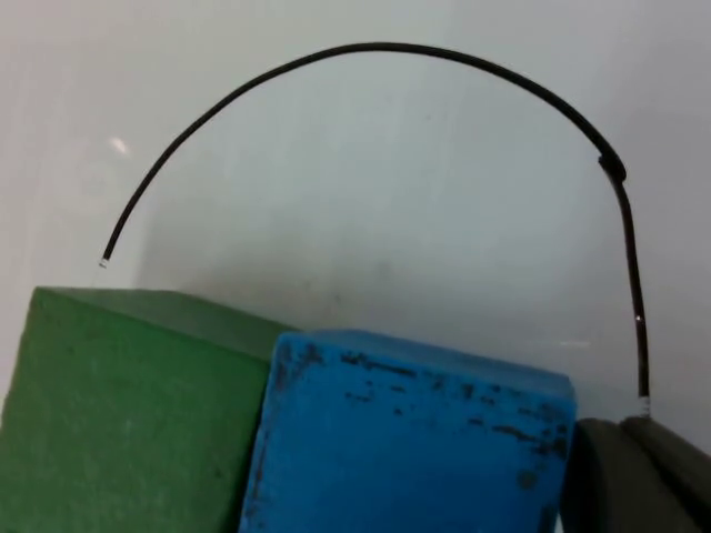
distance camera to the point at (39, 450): 12.7 cm.
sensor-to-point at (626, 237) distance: 14.8 cm.
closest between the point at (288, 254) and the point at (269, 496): The point at (269, 496).
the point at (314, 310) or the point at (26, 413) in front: The point at (26, 413).
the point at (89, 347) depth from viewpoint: 12.6 cm.
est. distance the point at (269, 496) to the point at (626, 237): 9.3 cm.
